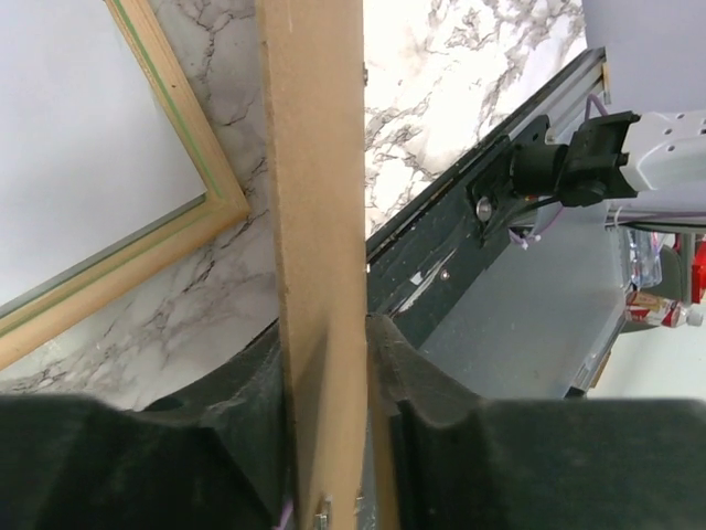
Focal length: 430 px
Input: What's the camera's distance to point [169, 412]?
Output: 2.7 inches
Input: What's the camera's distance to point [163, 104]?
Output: 10.5 inches
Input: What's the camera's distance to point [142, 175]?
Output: 10.6 inches
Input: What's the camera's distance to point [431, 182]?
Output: 18.1 inches
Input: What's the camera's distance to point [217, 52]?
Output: 11.5 inches
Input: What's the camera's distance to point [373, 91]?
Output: 15.2 inches
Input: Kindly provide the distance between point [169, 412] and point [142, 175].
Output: 9.5 inches
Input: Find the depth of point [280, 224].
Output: 3.7 inches
